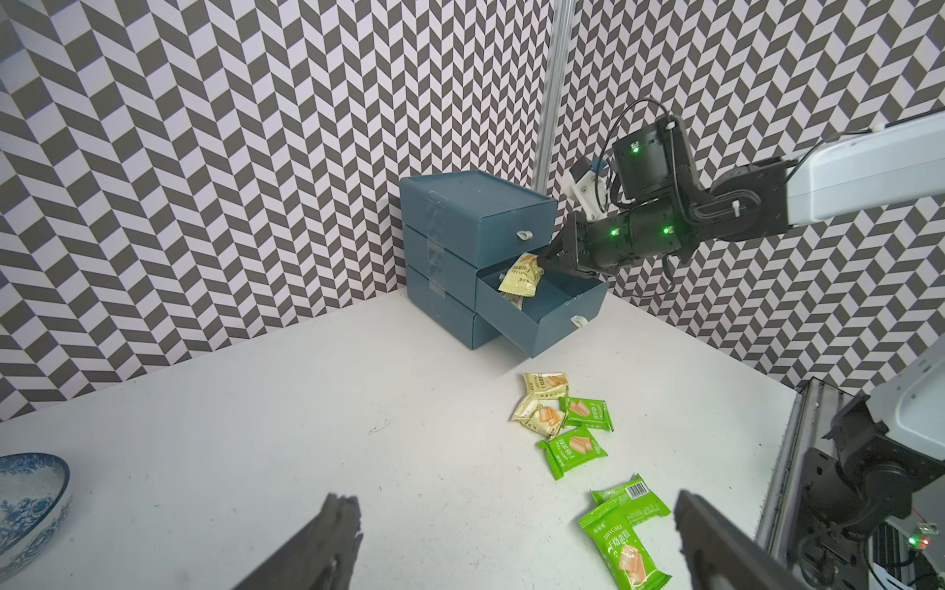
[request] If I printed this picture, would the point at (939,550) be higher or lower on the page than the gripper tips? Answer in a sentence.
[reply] In the picture, the point at (939,550) appears lower than the gripper tips.
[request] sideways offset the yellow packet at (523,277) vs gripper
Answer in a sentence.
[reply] The lateral move that lines the hand up with the yellow packet at (523,277) is 4.3 cm to the right.
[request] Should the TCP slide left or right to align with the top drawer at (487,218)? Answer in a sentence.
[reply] In the photo, the top drawer is found to the left of the gripper.
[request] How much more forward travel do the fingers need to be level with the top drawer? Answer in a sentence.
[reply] The gripper's remaining advance to be level with the top drawer is 42.3 cm.
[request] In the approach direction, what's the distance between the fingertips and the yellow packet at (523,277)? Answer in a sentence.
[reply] Along the tool axis, the yellow packet at (523,277) sits beyond the tool tip by 40.4 cm.
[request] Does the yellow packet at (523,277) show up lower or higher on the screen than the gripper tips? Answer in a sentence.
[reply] The yellow packet at (523,277) is higher in the picture.
